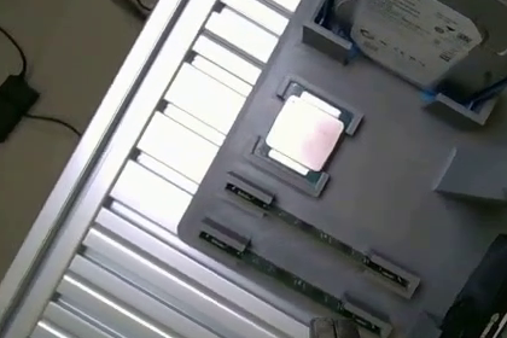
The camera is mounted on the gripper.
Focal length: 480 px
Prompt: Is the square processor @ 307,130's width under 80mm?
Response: Yes

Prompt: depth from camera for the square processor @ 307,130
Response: The camera is 12.3in from the square processor @ 307,130.

